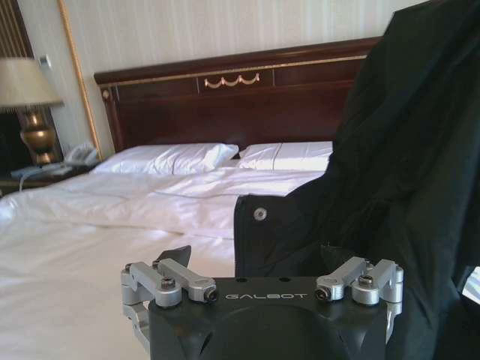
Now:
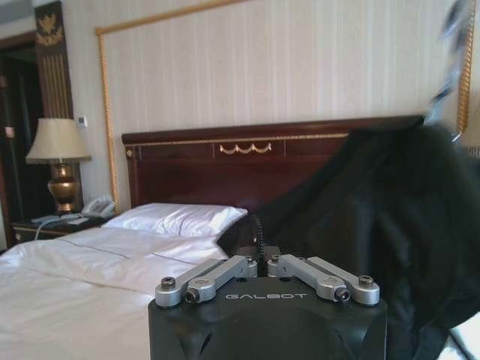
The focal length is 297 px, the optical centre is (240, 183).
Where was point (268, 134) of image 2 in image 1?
[255, 63]
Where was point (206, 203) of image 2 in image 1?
[194, 142]
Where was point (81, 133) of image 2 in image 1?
[46, 74]
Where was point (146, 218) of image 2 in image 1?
[135, 161]
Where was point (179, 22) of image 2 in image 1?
out of view
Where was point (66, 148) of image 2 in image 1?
[33, 93]
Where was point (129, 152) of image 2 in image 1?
[105, 93]
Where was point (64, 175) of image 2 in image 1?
[35, 123]
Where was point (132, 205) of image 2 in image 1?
[116, 150]
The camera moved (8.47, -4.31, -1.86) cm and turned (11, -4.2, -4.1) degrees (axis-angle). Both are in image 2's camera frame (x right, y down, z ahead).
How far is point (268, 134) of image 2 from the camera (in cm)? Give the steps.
In image 1: (255, 63)
Lens distortion: small
Corrected for the turn = (255, 63) rotated by (-11, 4.2, 4.1) degrees = (282, 127)
Shift in x = 282 - 268 = 14 px
Pixels from centre = 282 - 240 = 42 px
Depth = (focal length × move right - pixels from centre × move ahead) / shift = (297 × 8.47 - 42 × (-1.86)) / 14 = (2515.59 - (-78.12)) / 14 = 2593.71 / 14 = 185.3 cm
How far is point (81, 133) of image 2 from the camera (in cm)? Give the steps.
In image 1: (46, 74)
Lens distortion: small
Corrected for the turn = (46, 74) rotated by (-11, 4.2, 4.1) degrees = (90, 127)
Shift in x = 90 - 81 = 9 px, too small to triangulate
Depth ≈ 248.0 cm
